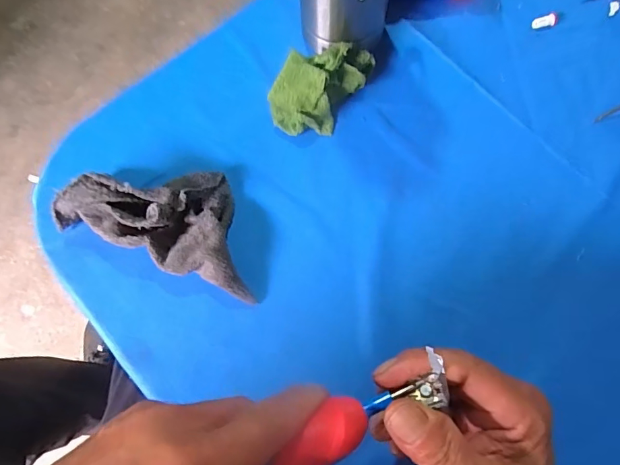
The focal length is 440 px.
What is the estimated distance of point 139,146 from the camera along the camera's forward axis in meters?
0.390

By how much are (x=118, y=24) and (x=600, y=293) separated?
1387 mm

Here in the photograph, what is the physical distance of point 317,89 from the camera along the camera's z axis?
0.371 metres

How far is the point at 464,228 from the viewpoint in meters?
0.349

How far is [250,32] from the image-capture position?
0.423m

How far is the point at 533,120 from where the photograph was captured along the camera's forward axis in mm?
383

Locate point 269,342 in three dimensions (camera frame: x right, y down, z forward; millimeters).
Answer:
(-30, 83, 329)

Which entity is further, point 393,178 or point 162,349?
point 393,178

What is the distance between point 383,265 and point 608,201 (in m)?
0.193

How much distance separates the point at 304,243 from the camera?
35.6cm

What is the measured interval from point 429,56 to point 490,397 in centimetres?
31.8

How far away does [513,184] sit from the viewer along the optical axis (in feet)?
1.187

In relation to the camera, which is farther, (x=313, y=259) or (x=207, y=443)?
(x=313, y=259)

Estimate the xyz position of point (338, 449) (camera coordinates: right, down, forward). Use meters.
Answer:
(0.013, 0.101, 0.204)

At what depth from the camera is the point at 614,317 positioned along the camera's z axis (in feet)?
1.057

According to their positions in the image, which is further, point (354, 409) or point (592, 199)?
point (592, 199)

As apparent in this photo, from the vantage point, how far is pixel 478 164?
369mm

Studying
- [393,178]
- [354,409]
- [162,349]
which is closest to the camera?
[354,409]

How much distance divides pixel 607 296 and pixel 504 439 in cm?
17.6

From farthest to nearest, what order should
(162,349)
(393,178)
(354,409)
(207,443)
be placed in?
1. (393,178)
2. (162,349)
3. (354,409)
4. (207,443)

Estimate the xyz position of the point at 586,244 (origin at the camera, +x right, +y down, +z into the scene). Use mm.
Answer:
(217, 10, 344)

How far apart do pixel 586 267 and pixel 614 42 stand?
9.20 inches

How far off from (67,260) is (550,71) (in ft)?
1.496
